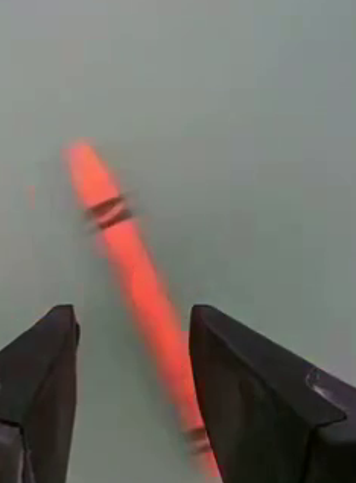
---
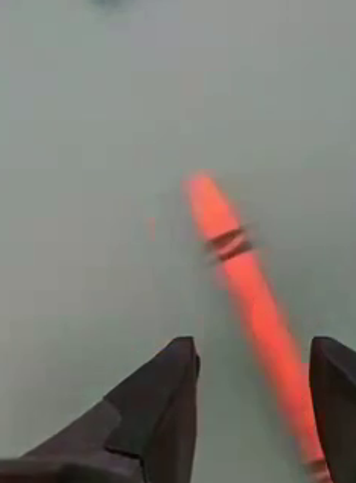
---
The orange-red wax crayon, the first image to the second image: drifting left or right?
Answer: right
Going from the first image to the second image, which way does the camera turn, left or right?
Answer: left
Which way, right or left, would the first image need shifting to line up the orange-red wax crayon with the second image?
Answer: right
